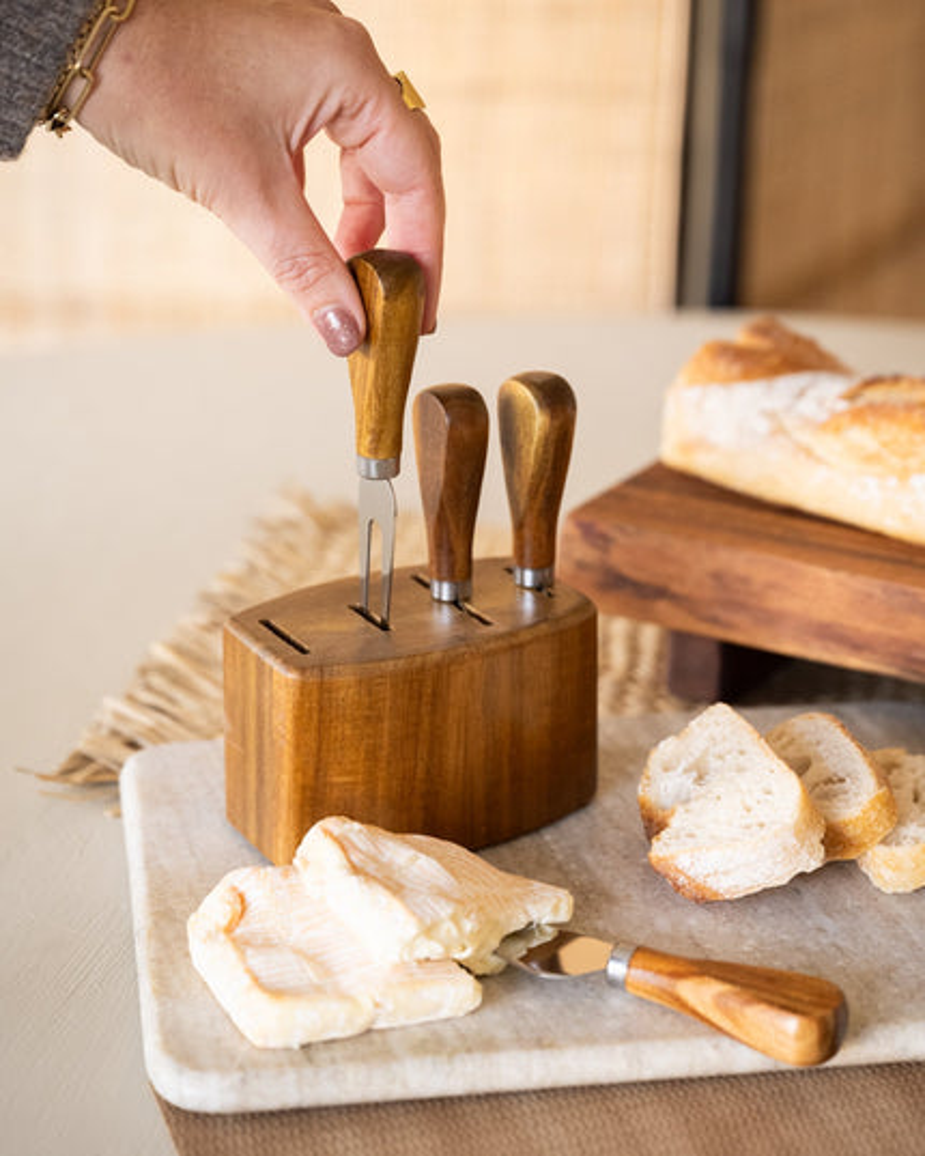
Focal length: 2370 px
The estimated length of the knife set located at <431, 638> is 0.191 metres.
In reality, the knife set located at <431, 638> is 0.122 metres wide.
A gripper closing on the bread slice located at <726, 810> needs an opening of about 0.060 metres.
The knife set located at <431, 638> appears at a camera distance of 0.799 metres.
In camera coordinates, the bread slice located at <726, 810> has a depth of 0.779 metres.
